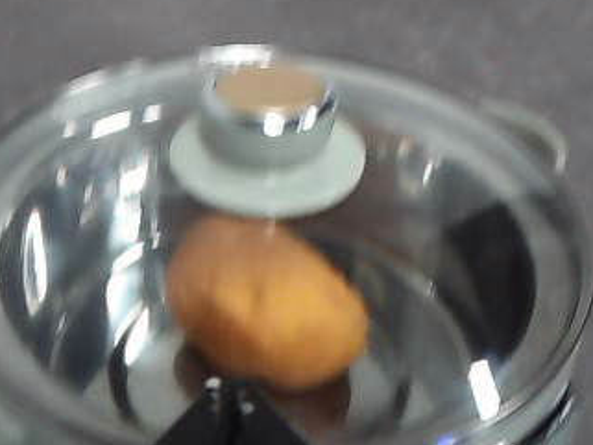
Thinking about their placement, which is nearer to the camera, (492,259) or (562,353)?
(562,353)

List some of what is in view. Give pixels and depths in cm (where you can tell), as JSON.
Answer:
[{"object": "potato", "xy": [266, 300], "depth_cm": 33.9}, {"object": "lid", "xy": [274, 229]}]

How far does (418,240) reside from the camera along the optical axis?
39.6cm

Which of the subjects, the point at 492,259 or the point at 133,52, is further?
the point at 133,52

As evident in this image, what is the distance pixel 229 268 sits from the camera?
0.344m

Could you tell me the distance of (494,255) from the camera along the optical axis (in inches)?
14.20

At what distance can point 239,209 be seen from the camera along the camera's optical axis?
285mm

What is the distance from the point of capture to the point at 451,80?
0.659 m

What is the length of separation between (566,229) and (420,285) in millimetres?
84

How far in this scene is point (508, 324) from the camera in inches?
13.15

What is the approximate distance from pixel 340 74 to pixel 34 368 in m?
0.205

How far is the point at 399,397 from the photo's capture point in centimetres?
38.4

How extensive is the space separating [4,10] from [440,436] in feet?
2.040

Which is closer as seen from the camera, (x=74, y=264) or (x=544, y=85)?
(x=74, y=264)

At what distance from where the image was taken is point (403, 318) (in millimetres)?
400

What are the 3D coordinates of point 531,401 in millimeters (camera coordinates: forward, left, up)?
(268, -73, -56)

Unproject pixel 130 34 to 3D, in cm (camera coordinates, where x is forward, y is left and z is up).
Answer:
(70.3, 14.0, 15.9)

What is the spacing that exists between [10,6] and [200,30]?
0.592 feet
